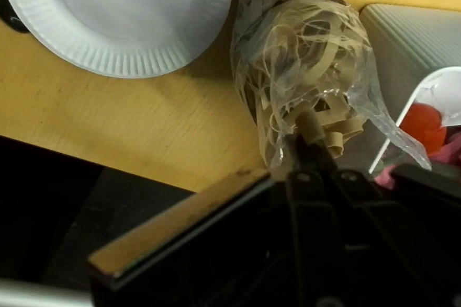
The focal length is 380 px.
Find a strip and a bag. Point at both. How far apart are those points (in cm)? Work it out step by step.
Strip: pixel (334, 130), depth ≈ 35.8 cm
Bag: pixel (308, 47), depth ≈ 30.1 cm
Offset across the image ≈ 7.5 cm
Depth offset = 35.8 - 30.1 = 5.7 cm
Total distance = √(offset across the image² + depth offset²) = √(7.5² + 5.7²) = 9.4 cm
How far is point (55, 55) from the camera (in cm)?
44.5
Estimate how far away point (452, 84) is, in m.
0.56
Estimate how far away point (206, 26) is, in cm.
43.2
